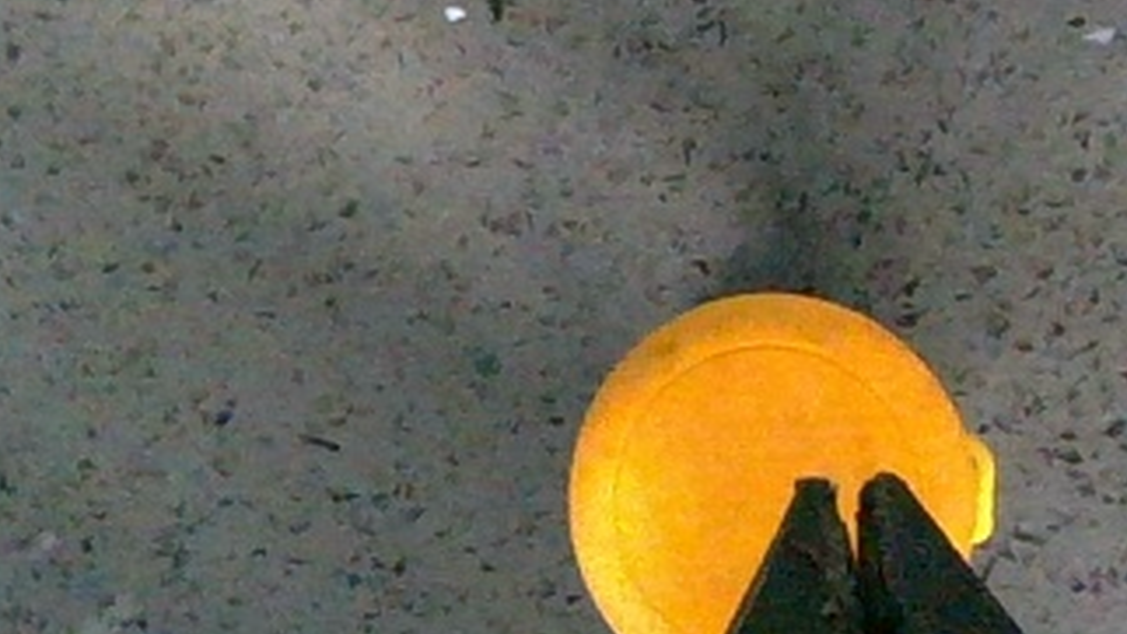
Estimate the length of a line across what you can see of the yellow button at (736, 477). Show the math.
Actual size ≈ 3.5 cm
Edges: (580, 554), (935, 381)
Apparent size = √((935 − 580)² + (554 − 381)²) = 395 px
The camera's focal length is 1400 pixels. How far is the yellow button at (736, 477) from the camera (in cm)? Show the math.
Distance from the camera = focal length × actual size ÷ apparent size = 1400 × 3.5 ÷ 395 = 12.4 cm
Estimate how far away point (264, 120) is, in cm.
20.0
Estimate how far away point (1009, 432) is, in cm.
18.6
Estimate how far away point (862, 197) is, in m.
0.192
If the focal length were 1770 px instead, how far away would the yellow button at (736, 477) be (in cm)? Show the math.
Distance from the camera = focal length × actual size ÷ apparent size = 1770 × 3.5 ÷ 395 = 15.7 cm
